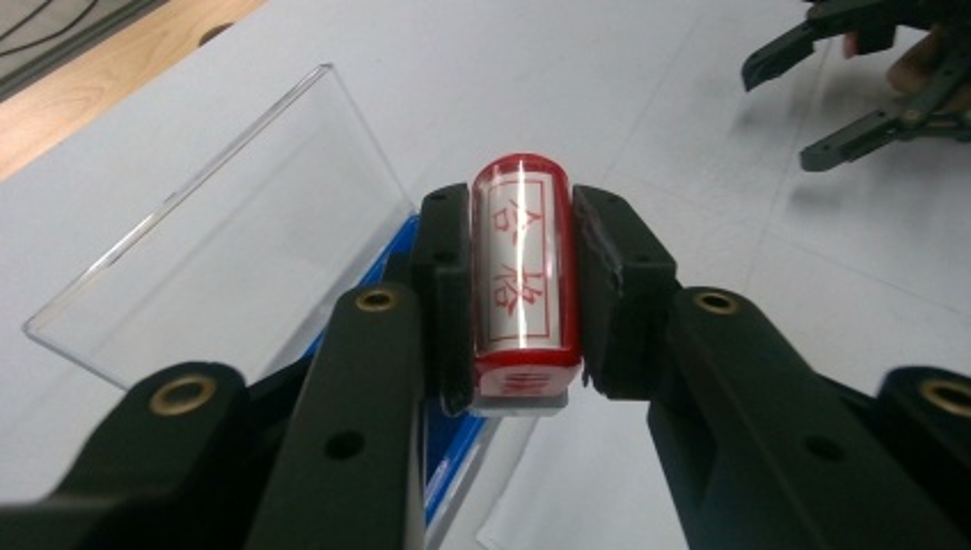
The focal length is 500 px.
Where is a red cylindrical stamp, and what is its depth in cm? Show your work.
Location: (523, 271)
Opposite edges: (522, 154), (528, 395)
Apparent size = sqrt((528 - 522)^2 + (395 - 154)^2) = 241 px
Real size ≈ 5.3 cm
Depth = focal length * real size / apparent size = 500 * 5.3 / 241 = 11.0 cm
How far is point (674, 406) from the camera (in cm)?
7.9
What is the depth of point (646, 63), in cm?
35.6
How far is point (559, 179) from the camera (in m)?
0.111
